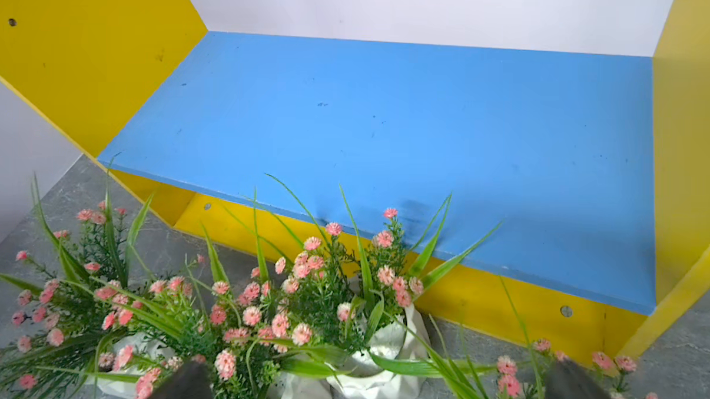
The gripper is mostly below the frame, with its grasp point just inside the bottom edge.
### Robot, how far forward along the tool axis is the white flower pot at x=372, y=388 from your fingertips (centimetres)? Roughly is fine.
13

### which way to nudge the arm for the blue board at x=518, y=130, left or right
right

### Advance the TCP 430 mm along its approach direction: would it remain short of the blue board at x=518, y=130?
no

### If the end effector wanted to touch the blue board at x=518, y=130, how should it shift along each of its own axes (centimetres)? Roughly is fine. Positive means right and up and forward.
[11, -3, 22]

